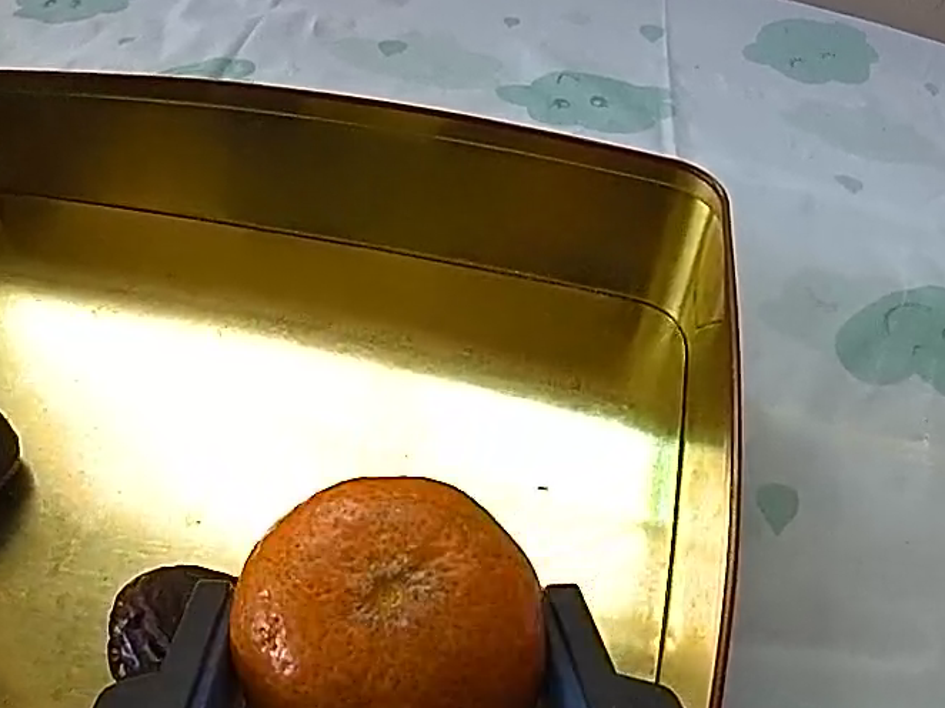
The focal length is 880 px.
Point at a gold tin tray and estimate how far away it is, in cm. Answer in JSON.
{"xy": [219, 300], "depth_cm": 23.6}
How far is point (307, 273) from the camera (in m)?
0.242
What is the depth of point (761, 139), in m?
0.296
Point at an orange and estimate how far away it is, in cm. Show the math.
Position in the image: (386, 610)
Edge pixels: (230, 636), (543, 636)
Size in pixels = 543 − 230 = 313 px
Physical size ≈ 3.8 cm
Distance = focal length × physical size / size in pixels = 880 × 3.8 / 313 = 10.7 cm
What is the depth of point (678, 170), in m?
0.197
